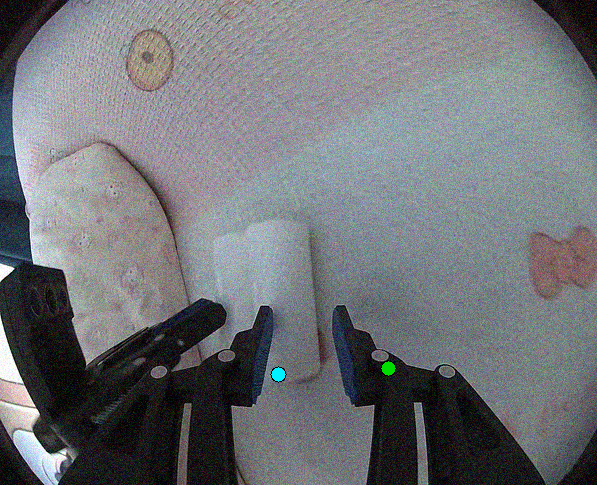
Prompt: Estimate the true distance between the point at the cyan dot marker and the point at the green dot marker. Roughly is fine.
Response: 9 centimeters.

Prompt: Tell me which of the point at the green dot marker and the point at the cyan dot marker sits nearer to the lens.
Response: The point at the green dot marker.

